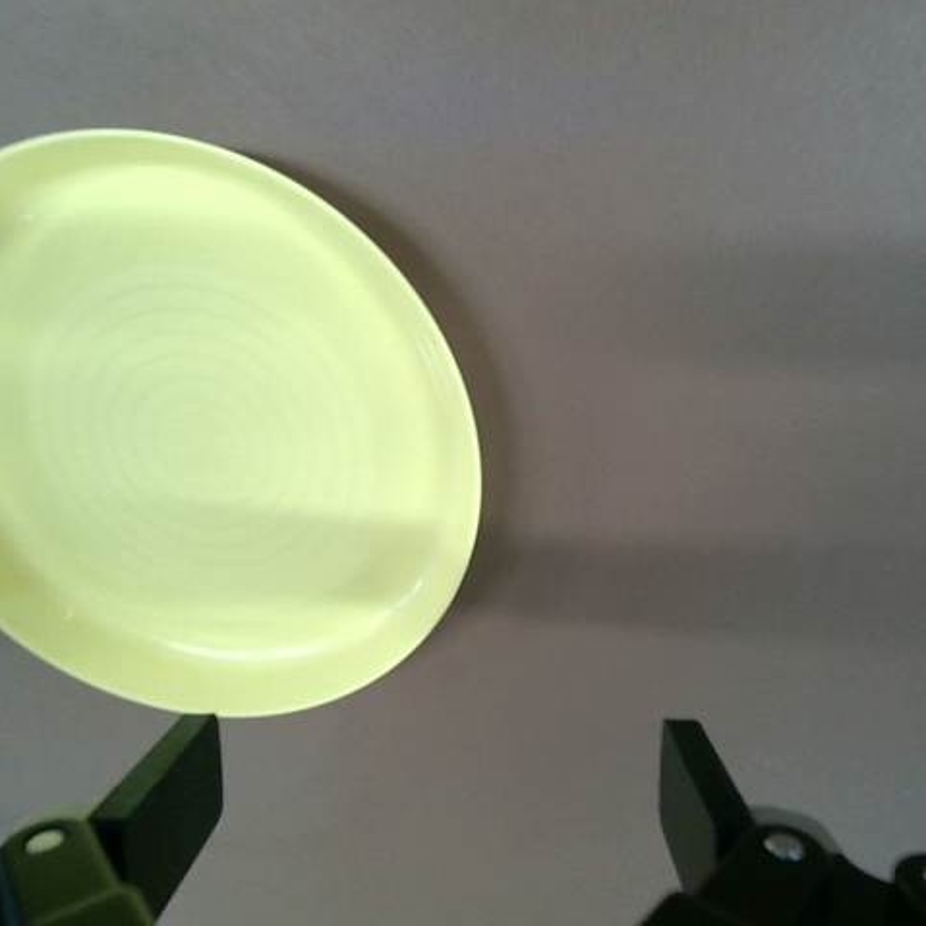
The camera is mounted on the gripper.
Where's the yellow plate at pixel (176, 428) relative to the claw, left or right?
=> left
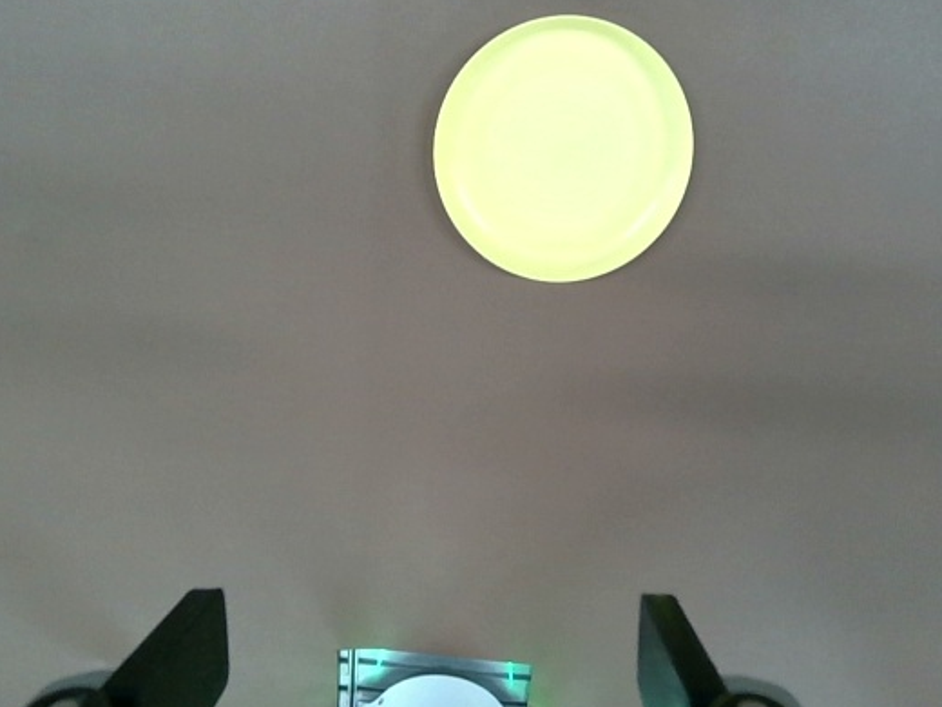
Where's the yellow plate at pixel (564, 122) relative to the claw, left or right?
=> right
